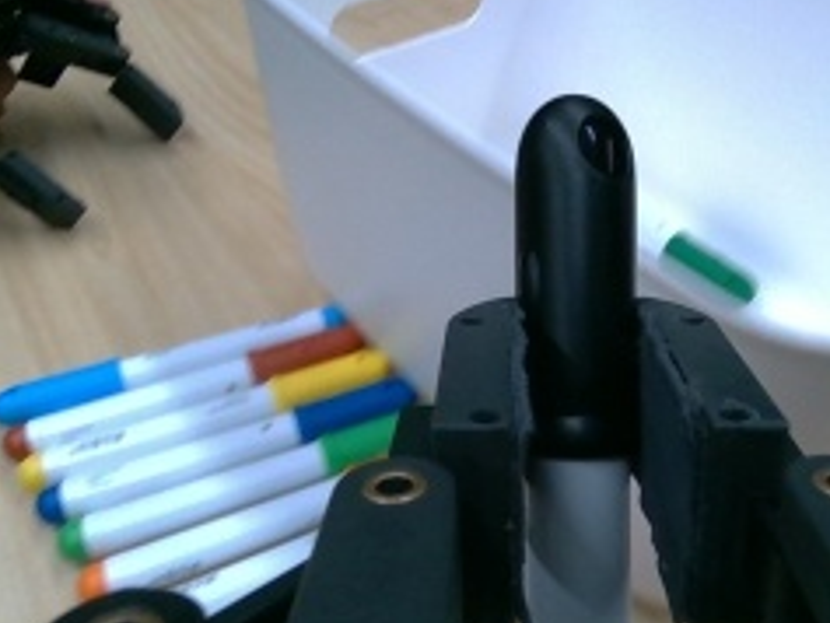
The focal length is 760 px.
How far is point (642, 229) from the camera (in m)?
0.378
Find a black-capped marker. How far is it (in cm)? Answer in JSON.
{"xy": [572, 257], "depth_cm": 9.7}
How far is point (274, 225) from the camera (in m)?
0.384
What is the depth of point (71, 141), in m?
0.423
